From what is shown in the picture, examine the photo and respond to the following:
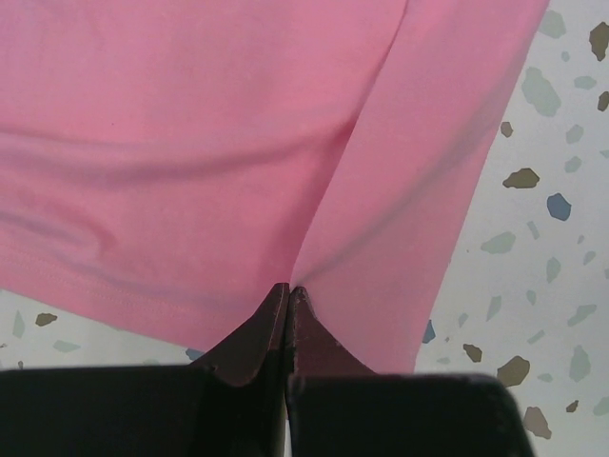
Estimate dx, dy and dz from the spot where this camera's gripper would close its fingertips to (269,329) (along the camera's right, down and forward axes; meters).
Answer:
(-0.002, 0.001, -0.052)

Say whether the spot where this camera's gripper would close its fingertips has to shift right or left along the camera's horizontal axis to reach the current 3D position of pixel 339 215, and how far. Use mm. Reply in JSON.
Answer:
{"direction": "right", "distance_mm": 22}

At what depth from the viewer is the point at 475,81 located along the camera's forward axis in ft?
0.62

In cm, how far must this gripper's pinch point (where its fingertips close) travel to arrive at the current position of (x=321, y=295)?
4.5

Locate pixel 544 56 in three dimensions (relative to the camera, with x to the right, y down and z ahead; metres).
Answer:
(0.125, -0.093, 0.195)

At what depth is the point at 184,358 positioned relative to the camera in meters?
0.21

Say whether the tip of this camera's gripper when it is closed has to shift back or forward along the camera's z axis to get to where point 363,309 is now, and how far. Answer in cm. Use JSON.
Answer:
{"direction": "forward", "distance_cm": 4.6}

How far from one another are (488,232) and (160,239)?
0.18m

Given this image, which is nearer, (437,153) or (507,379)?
(437,153)

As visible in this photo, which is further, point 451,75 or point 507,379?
point 507,379

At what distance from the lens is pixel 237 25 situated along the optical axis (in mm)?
194

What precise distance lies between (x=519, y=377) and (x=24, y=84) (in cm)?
31.8

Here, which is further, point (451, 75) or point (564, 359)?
point (564, 359)

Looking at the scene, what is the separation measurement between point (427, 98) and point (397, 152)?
0.03 metres

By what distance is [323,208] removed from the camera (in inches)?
7.36

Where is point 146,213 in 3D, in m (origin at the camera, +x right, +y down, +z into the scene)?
(-0.090, -0.010, 0.202)

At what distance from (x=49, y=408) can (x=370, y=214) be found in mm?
167

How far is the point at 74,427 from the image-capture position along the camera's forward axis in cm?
3.0

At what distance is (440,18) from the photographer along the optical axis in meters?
0.19

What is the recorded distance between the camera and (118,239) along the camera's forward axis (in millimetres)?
202

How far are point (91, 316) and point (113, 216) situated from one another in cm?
5.8

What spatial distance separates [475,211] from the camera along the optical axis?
20.2 centimetres

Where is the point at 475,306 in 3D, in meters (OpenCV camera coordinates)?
(0.092, 0.042, 0.207)

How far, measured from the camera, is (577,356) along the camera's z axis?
0.21 meters

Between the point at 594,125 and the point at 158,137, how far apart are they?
235 mm
